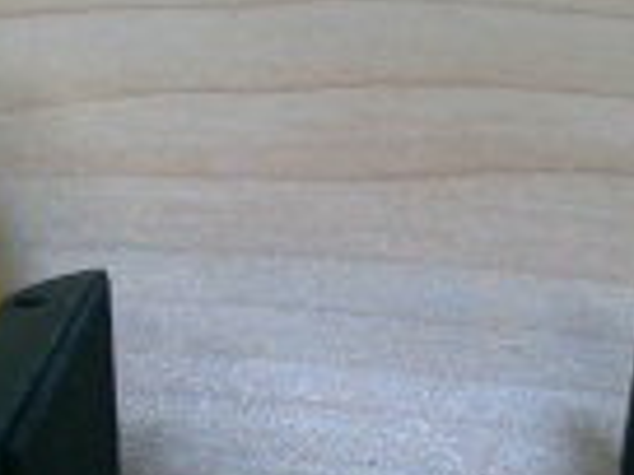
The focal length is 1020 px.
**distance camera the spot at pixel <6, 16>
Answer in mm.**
Its depth is about 142 millimeters.

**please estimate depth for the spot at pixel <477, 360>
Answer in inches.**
Its depth is about 4.6 inches.

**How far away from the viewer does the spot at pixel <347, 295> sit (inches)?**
Somewhere near 4.7 inches.

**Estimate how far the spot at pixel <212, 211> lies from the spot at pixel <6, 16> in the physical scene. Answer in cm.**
Around 4.4 centimeters, point to point.

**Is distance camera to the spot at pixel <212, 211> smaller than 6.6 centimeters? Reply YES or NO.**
NO

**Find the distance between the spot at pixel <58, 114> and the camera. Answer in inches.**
It's roughly 5.2 inches from the lens.

